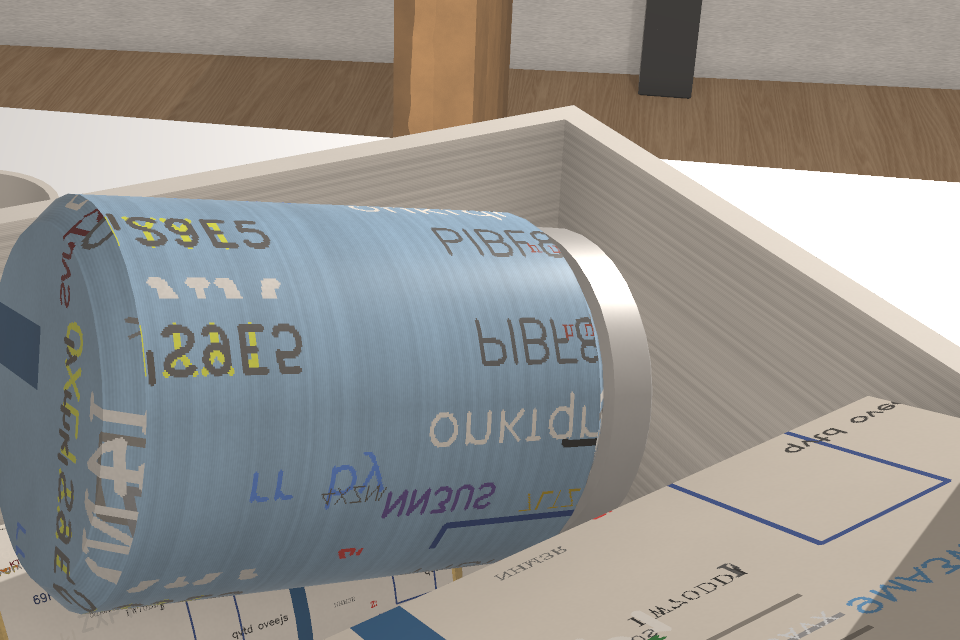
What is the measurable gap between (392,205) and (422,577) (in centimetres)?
12.5

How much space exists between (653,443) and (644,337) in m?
0.134

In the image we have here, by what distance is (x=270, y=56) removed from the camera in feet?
9.615

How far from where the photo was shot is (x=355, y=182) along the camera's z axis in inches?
17.41

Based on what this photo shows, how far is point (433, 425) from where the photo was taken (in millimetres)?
301

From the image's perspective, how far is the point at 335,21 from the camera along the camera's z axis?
2.890 metres

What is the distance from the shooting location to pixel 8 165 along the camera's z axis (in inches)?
28.12

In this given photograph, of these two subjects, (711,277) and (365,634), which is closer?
(365,634)

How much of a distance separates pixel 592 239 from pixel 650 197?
0.128 feet

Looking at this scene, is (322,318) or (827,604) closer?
(827,604)

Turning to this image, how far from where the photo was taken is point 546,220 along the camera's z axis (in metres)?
0.487

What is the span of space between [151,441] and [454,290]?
0.250ft

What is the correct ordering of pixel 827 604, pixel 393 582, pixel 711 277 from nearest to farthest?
1. pixel 827 604
2. pixel 393 582
3. pixel 711 277

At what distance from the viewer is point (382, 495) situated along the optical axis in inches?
11.78

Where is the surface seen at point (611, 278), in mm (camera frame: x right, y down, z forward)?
(31, -10, 344)

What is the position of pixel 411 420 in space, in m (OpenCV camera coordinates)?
(-0.014, 0.021, 0.298)

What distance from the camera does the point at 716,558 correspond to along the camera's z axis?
277mm

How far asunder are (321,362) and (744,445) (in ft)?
0.580

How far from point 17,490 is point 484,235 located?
11.6 cm

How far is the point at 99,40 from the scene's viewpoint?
115.22 inches

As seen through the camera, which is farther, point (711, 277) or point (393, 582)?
point (711, 277)

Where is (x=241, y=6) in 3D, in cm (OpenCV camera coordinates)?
(-47.1, -62.0, 288.1)

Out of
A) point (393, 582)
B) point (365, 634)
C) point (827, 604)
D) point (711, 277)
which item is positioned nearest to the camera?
point (827, 604)
